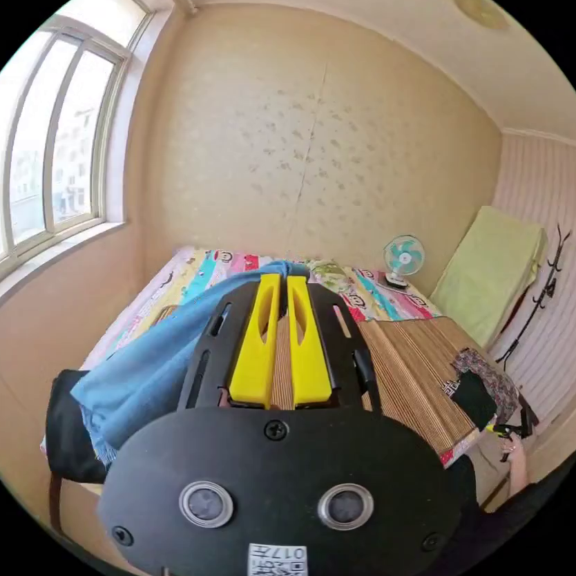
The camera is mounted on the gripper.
The camera's distance to the surface at (x=376, y=361) comes out to 2.8 ft.
The scene depth at the surface at (x=210, y=208) is 4.7 ft.
Between the surface at (x=369, y=169) and the surface at (x=373, y=242), the one closer to the camera is the surface at (x=369, y=169).
